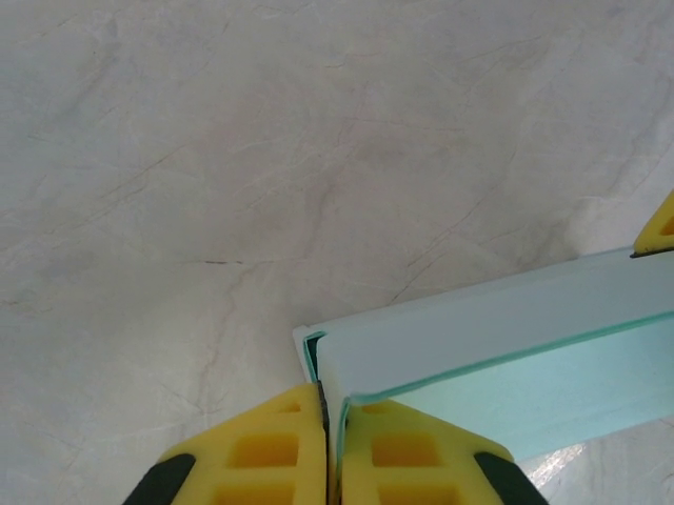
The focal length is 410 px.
- I need the depth offset of the spot at pixel [606, 54] relative to the spot at pixel [224, 174], please. I need it in inches. Return JSON.
- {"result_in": 1.4}
- How far off is the spot at pixel [58, 79] from the spot at pixel [224, 174] in inches? Return JSON.
- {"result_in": 3.8}
- What is the distance between the camera and the spot at pixel [43, 345] in inches? Return JSON.
- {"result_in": 7.2}
